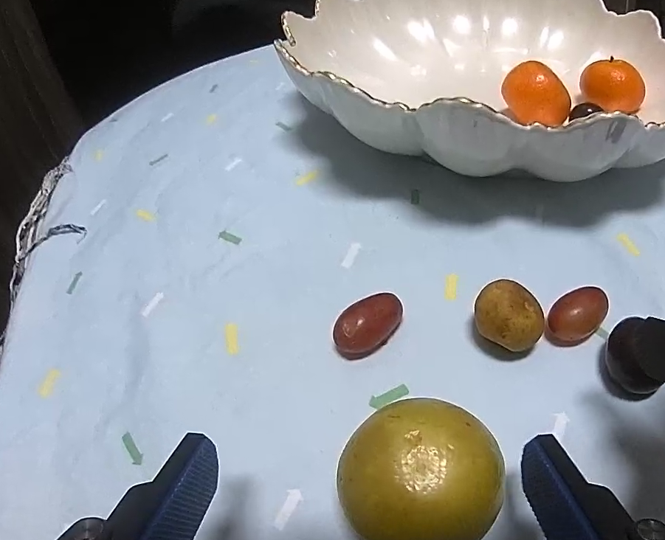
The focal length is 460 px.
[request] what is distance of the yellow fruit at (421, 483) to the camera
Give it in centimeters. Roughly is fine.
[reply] 10 centimeters
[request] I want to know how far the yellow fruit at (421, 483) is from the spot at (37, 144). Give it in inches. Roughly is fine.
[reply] 27 inches
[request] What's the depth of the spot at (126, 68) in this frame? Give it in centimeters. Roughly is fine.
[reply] 57 centimeters
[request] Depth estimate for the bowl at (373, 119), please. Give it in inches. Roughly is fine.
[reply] 8 inches
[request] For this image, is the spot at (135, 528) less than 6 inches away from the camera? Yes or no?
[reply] Yes
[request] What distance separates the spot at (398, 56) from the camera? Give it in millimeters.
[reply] 329 millimeters
